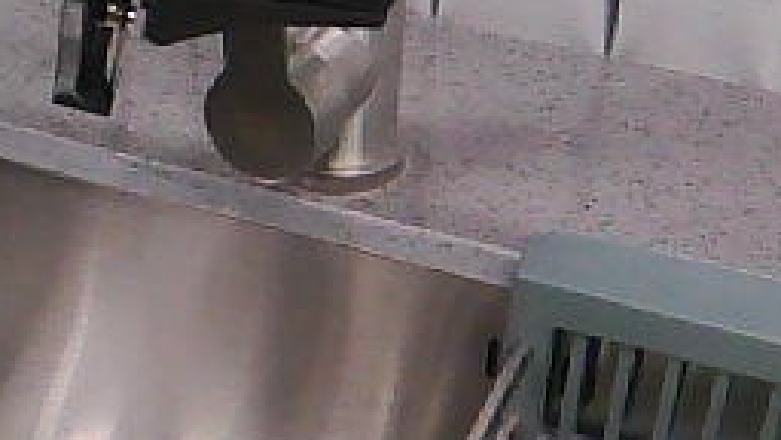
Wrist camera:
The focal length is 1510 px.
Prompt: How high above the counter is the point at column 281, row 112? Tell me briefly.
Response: Measured up from the counter, the point at column 281, row 112 is at 4.9 cm.

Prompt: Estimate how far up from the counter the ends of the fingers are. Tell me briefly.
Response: The fingertips are 18.8 cm off the counter.

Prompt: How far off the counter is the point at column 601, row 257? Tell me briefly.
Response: The point at column 601, row 257 is 0.0 cm above the counter.

